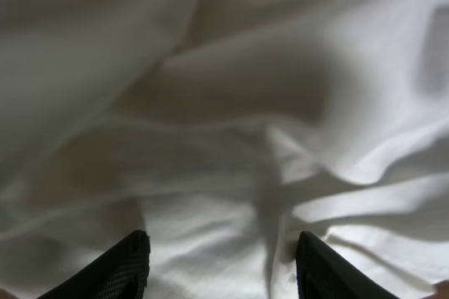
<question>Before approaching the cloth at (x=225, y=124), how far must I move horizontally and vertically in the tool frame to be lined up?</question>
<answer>0.3 centimetres right and 3.8 centimetres up</answer>
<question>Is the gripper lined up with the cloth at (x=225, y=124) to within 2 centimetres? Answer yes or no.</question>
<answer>no</answer>
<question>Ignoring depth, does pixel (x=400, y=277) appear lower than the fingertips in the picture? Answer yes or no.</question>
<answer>yes</answer>
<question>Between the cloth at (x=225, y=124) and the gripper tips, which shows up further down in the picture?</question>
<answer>the gripper tips</answer>
